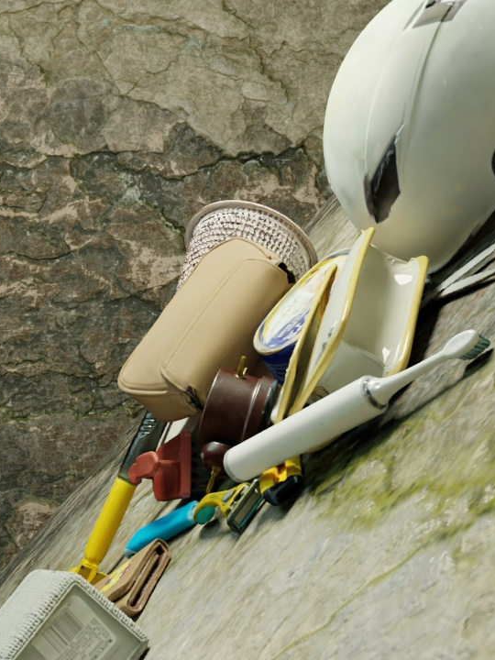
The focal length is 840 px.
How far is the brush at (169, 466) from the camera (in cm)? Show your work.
Edge pixels: (130, 481), (193, 444)
True size across the view ≈ 7.5 cm
Apparent size = √((193 - 130)² + (481 - 444)²) = 73 px
Distance = focal length · true size / apparent size = 840 · 7.5 / 73 = 86.3 cm
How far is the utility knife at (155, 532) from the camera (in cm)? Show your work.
Edge pixels: (123, 551), (192, 514)
True size across the view ≈ 7.5 cm
Apparent size = √((192 - 123)² + (551 - 514)²) = 78 px
Distance = focal length · true size / apparent size = 840 · 7.5 / 78 = 80.8 cm
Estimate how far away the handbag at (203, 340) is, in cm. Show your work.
Edge pixels: (269, 252), (151, 412)
True size across the view ≈ 20.2 cm
Apparent size = √((269 - 151)² + (412 - 252)²) = 199 px
Distance = focal length · true size / apparent size = 840 · 20.2 / 199 = 85.3 cm
